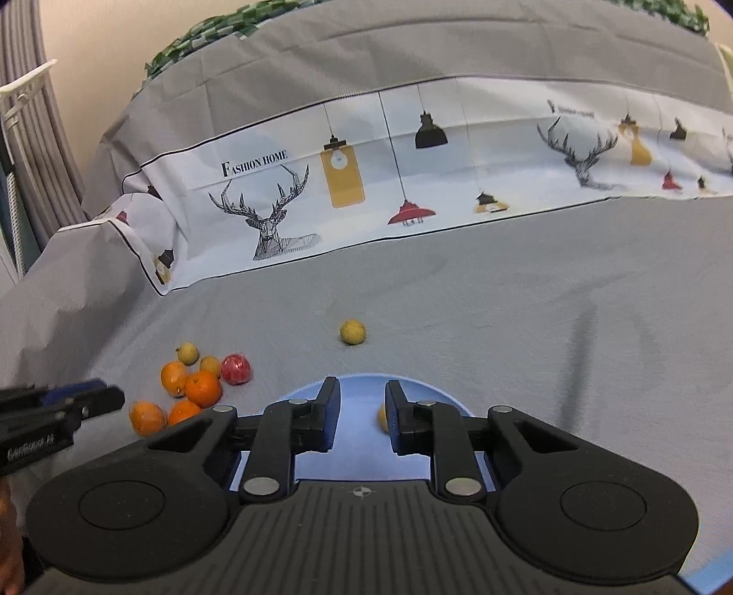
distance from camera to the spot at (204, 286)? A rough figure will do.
52 cm.
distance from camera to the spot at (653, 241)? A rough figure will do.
37 cm.
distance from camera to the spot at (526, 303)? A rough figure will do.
34 cm.
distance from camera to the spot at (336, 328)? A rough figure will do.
38 cm.
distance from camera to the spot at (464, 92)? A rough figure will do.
49 cm.
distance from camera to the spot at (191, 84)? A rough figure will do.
52 cm.
